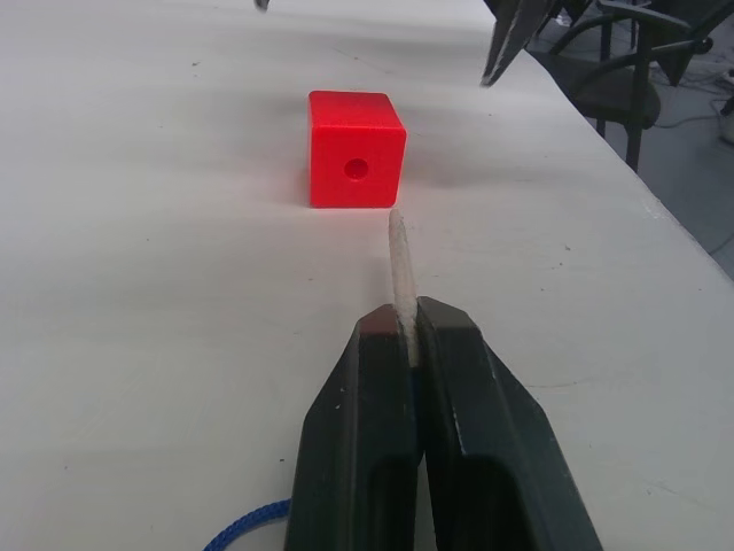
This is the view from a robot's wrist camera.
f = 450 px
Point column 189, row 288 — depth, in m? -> 0.115
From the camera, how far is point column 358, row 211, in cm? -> 14.8
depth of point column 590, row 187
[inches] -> 6.8
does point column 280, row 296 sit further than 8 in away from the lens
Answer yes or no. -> no
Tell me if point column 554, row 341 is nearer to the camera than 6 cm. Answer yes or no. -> no
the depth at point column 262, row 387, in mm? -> 97
